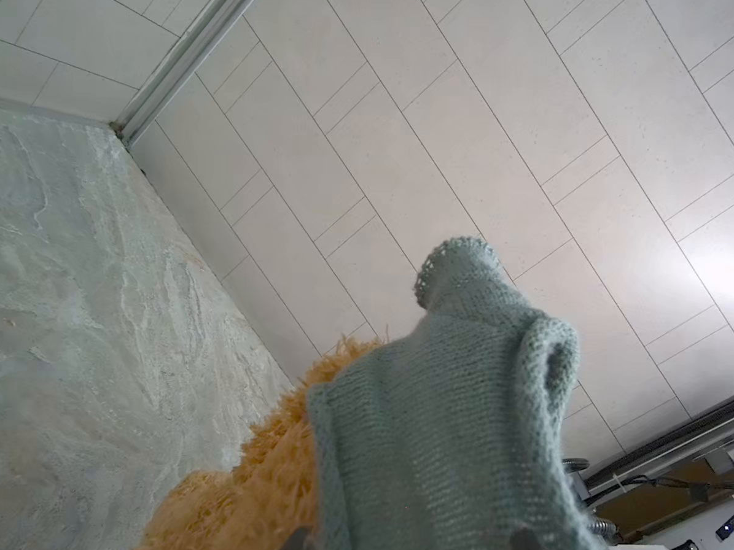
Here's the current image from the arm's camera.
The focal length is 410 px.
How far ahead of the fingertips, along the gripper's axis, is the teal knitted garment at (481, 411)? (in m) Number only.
0.032

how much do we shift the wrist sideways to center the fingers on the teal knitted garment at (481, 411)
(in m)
right 0.022

